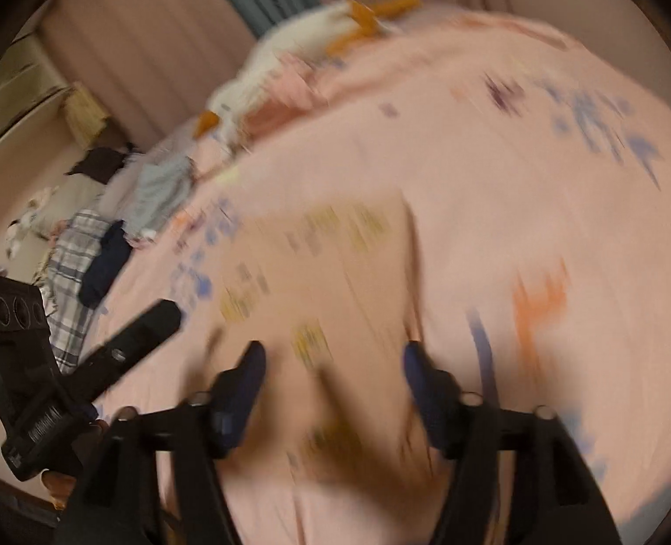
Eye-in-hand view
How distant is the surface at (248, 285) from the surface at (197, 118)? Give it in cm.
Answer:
141.4 cm
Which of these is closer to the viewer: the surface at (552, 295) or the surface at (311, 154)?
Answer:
the surface at (552, 295)
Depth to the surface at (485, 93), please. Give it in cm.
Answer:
28.8 cm
